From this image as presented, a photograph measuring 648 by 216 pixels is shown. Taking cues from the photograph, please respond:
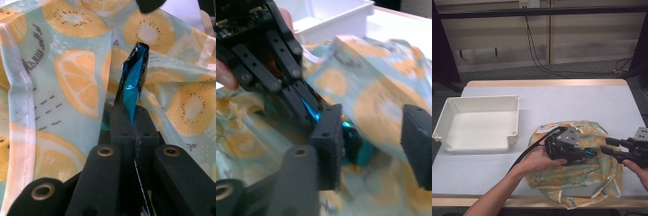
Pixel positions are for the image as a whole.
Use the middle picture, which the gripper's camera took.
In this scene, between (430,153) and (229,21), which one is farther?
(229,21)

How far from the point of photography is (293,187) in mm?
52

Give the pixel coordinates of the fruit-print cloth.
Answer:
(398, 103)

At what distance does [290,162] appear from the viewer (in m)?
0.064

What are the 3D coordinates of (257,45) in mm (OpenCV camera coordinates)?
(-58, -56, 186)

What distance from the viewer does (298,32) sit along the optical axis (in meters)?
0.347

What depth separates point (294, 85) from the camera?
0.175m

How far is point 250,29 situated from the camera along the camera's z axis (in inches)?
6.82

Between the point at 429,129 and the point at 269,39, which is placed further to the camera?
the point at 269,39

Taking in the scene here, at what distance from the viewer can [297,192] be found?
5.0 centimetres

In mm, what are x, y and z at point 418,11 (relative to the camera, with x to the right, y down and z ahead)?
(777, -798, 1498)

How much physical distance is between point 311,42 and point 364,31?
14.0cm

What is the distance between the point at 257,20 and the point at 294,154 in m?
0.146

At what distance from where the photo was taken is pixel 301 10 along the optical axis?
616 millimetres

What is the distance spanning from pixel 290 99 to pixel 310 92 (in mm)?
18

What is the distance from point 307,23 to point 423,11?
1.317 meters

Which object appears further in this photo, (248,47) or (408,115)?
(248,47)

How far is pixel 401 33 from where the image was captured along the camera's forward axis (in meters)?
0.440
